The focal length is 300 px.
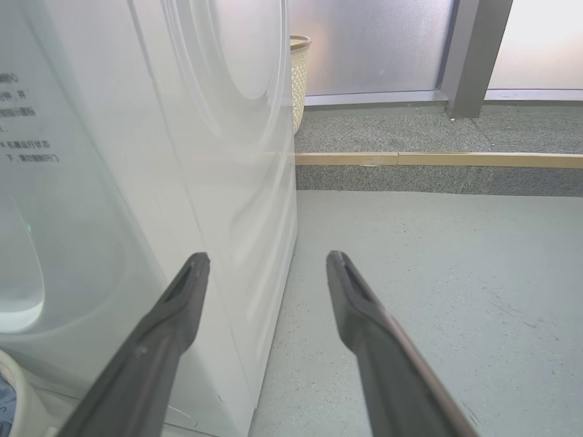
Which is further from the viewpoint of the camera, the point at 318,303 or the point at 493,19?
the point at 493,19

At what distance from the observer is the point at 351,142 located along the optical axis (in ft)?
2.759

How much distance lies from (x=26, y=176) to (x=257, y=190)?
0.237 metres

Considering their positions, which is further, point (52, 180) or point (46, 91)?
point (52, 180)

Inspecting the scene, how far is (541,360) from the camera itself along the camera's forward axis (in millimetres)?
472

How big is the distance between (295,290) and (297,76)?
0.528 m

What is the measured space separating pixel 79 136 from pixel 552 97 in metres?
1.212

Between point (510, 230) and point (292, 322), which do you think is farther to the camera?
point (510, 230)

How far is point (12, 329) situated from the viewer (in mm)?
261

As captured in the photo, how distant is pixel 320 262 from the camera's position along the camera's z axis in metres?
0.648

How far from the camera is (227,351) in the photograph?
286mm

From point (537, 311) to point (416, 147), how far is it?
17.75 inches

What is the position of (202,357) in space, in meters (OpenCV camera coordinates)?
(-0.071, 0.111, 0.232)

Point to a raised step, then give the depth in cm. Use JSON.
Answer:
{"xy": [475, 160], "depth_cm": 76.7}

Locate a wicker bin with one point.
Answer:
(300, 79)

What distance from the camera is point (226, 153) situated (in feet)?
0.816

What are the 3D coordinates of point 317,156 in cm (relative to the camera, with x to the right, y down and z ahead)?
(6.8, -16.7, 80.9)

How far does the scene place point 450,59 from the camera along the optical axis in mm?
905

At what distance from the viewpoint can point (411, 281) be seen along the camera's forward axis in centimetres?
60.8
